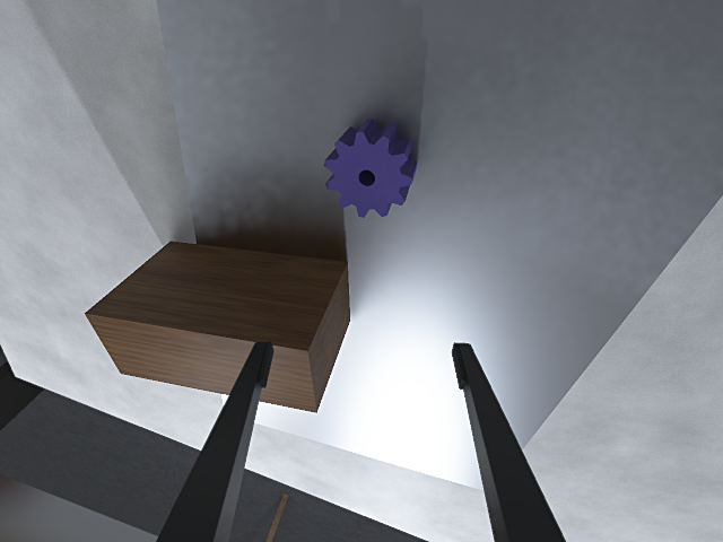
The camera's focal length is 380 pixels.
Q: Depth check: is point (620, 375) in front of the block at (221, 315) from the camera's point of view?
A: no
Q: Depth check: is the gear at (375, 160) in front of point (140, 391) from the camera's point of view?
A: yes
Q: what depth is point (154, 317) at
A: ~0.207 metres
